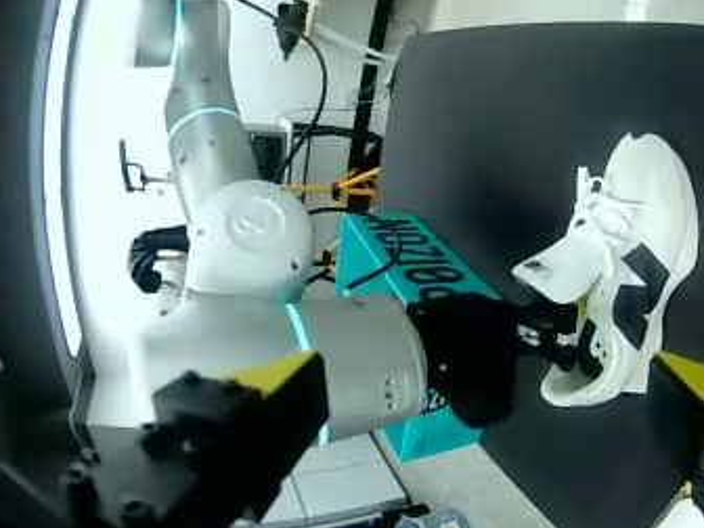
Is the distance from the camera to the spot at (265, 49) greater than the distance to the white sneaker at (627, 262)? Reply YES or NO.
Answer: YES.
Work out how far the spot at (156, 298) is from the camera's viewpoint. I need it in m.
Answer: 3.426
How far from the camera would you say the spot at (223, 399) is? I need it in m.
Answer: 0.081
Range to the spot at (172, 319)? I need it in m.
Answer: 0.264
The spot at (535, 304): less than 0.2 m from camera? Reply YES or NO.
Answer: NO.
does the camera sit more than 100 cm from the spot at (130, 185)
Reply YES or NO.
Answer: YES.
